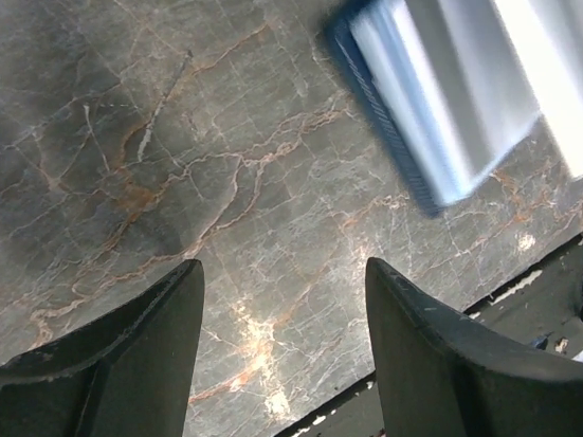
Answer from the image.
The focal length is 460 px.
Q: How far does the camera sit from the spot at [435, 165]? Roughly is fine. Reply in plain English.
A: The camera is 0.18 m from the spot at [435, 165].
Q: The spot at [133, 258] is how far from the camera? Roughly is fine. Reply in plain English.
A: Its depth is about 0.15 m.
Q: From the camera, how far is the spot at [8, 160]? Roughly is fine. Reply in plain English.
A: Somewhere near 0.12 m.
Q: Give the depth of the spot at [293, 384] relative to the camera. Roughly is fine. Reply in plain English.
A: It's about 0.21 m away.
